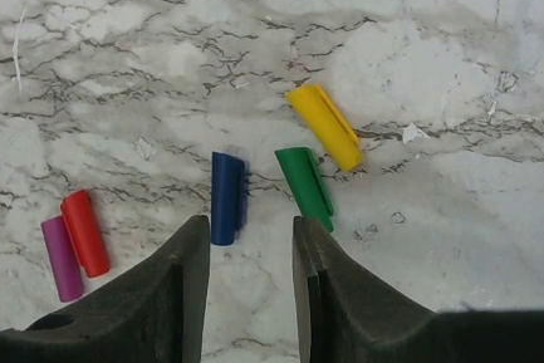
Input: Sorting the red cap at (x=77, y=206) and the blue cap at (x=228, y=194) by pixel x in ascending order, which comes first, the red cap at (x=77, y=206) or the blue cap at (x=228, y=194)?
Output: the red cap
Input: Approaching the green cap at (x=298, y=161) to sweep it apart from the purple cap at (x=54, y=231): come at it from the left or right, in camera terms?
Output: left
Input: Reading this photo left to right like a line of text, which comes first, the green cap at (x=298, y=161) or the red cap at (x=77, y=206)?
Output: the red cap
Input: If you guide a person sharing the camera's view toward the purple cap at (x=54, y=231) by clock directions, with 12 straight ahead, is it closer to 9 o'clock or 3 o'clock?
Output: 9 o'clock
